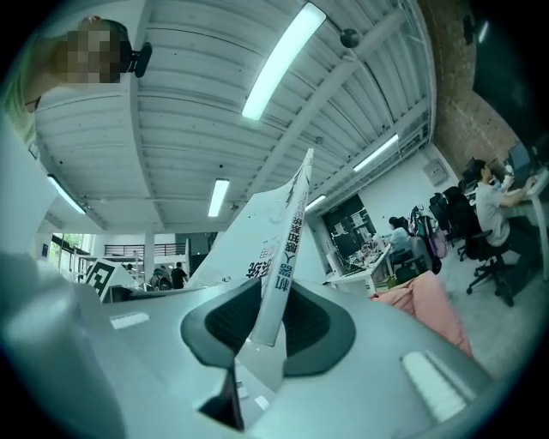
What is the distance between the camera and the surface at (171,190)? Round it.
approx. 213 cm
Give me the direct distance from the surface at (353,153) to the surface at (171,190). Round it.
approx. 397 cm
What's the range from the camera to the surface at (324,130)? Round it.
approx. 187 cm
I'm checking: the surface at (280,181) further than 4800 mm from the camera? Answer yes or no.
no
